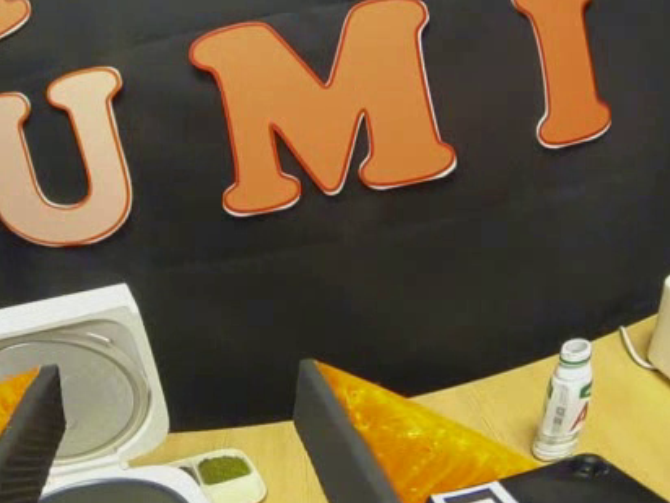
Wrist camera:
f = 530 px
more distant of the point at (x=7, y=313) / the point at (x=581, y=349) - the point at (x=581, y=349)
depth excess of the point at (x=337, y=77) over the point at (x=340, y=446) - 57.6 cm
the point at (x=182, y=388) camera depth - 85.3 cm
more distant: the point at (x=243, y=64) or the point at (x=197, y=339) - the point at (x=197, y=339)
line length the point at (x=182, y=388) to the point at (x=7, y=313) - 50.4 cm
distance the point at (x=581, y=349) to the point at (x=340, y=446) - 55.5 cm
